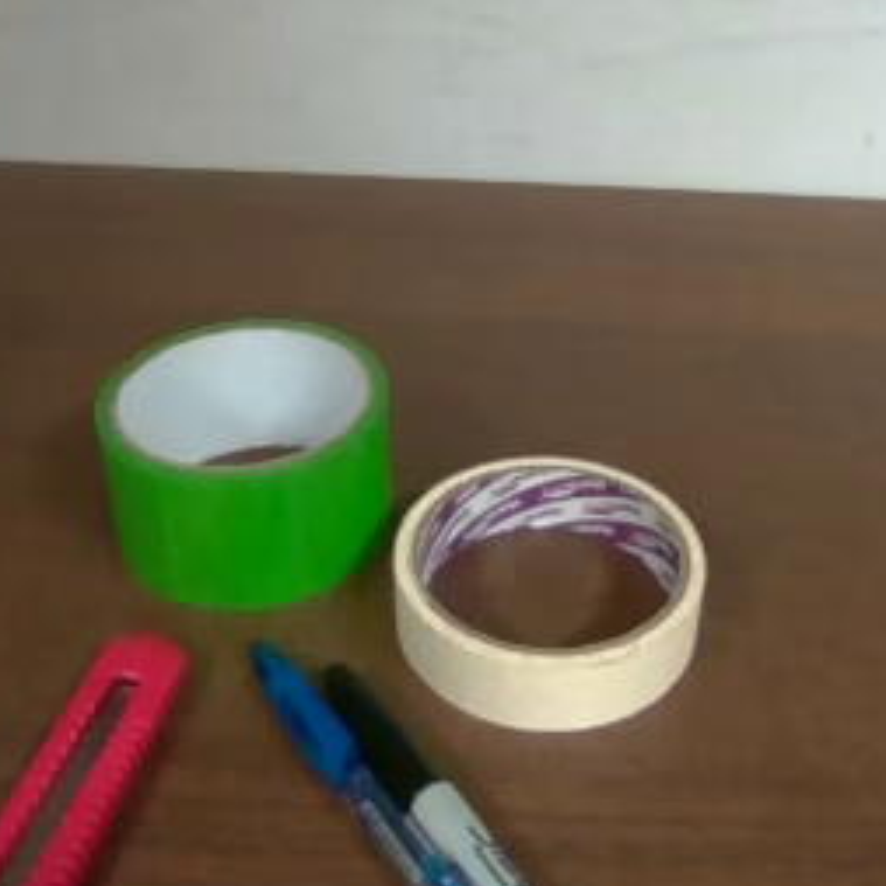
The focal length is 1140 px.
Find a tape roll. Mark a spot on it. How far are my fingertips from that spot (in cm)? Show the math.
Where the fingertips would meet: pixel (506, 740), depth: about 9.5 cm
Tape roll: pixel (246, 407), depth: about 39.0 cm
Forward = object depth - fingertip depth = 39.0 - 9.5 = 29.5 cm
Right of the fingertips: about -9.2 cm
Down from the fingertips: about -1.0 cm
Straight-line distance = sqrt(forward^2 + right^2 + down^2) = sqrt(29.5^2 + (-9.2)^2 + (-1.0)^2) = 30.9 cm
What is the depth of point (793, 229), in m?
0.57
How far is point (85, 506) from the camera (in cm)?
37.9
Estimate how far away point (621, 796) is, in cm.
28.3
